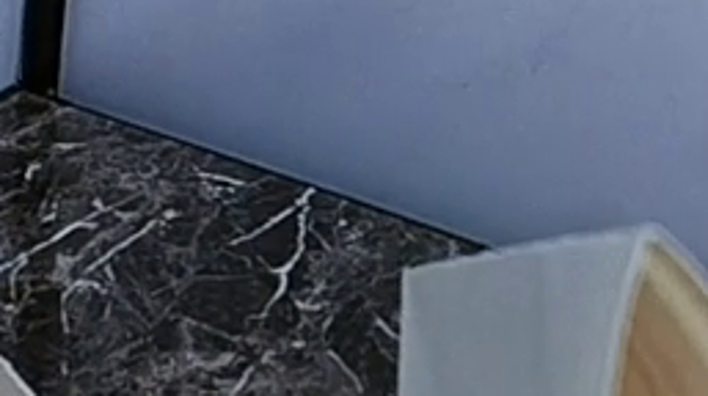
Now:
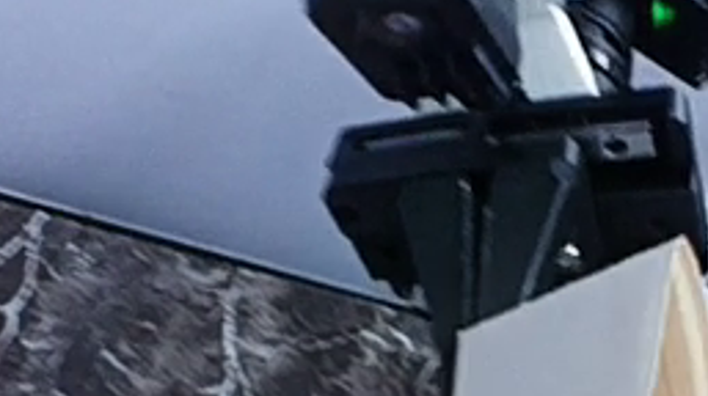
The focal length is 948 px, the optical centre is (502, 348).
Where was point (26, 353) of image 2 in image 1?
[299, 313]
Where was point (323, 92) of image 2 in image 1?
[601, 92]
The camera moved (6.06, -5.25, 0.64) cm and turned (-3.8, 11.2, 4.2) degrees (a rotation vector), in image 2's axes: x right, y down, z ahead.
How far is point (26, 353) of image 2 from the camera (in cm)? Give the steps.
In image 1: (299, 313)
Lens distortion: too large to triangulate
Estimated depth ≈ 58.1 cm
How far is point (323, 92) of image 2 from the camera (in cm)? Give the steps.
In image 1: (601, 92)
Lens distortion: too large to triangulate
Estimated depth ≈ 72.6 cm
